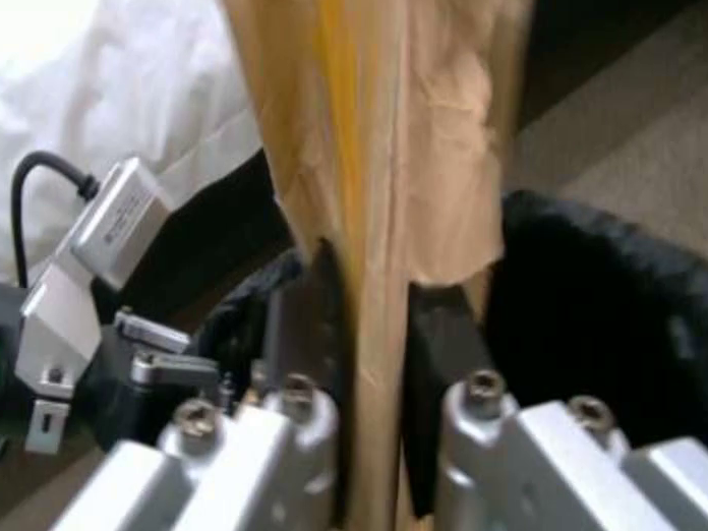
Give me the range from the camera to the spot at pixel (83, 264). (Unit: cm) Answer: 20.0
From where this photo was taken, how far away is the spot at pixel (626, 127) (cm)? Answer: 94.9
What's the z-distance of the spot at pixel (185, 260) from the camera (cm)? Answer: 65.3
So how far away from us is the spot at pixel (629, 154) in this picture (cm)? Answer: 90.6
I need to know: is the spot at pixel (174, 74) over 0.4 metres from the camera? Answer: yep
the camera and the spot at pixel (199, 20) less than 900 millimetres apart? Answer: yep
